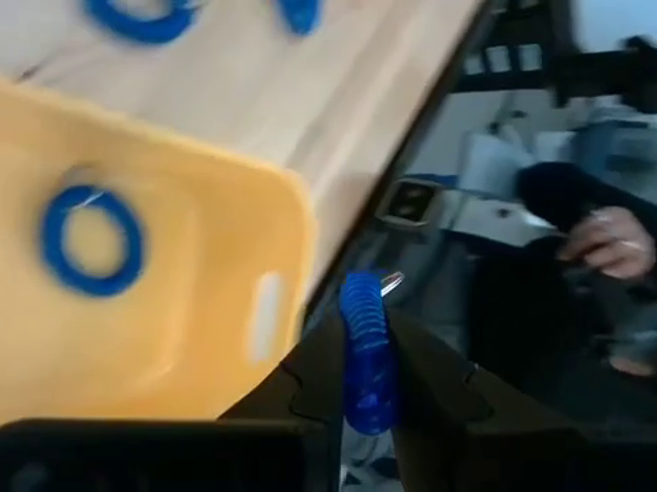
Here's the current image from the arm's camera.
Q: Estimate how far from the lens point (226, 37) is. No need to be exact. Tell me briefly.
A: Depth: 248 mm.
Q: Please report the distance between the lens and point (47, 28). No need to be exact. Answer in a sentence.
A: The camera is 181 mm from point (47, 28).
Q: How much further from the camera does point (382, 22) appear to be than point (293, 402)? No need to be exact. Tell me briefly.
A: 296 mm behind.
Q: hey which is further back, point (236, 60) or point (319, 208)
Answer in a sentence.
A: My answer is point (319, 208).
